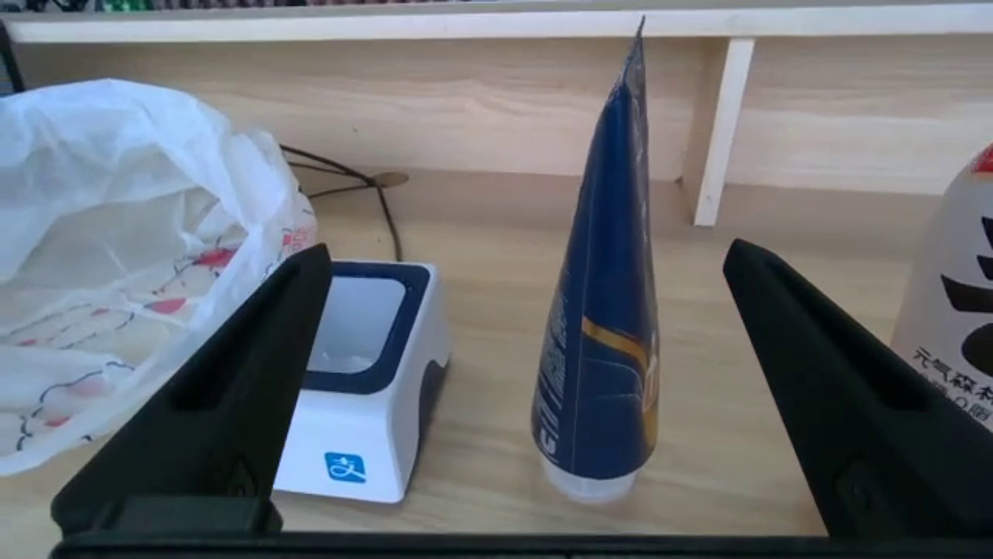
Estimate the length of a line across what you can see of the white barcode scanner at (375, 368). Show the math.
True span ≈ 12.3 cm
Edge pixels: (341, 495), (404, 263)
Span in pixels = √((404 - 341)² + (495 - 263)²) = 240 px
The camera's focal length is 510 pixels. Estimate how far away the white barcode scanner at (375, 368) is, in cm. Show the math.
Distance from the camera = focal length × true span / span in pixels = 510 × 12.3 / 240 = 26.1 cm
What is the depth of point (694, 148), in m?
0.481
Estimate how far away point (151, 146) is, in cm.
43.8
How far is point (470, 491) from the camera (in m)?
0.244
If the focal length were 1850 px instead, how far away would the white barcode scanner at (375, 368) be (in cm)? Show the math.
Distance from the camera = focal length × true span / span in pixels = 1850 × 12.3 / 240 = 94.8 cm
